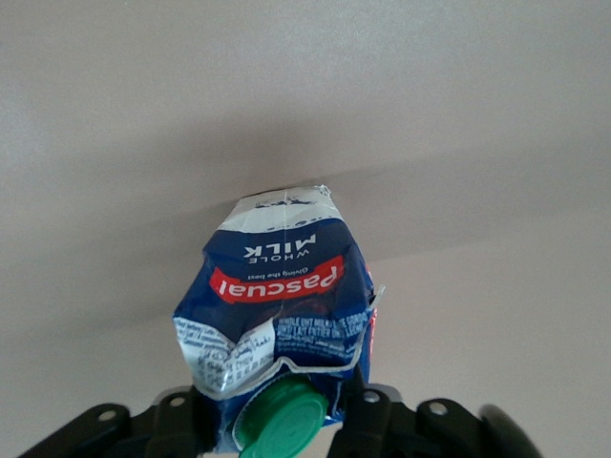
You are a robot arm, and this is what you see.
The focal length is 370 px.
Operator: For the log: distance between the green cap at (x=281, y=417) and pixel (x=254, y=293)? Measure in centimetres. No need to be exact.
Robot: About 5 cm
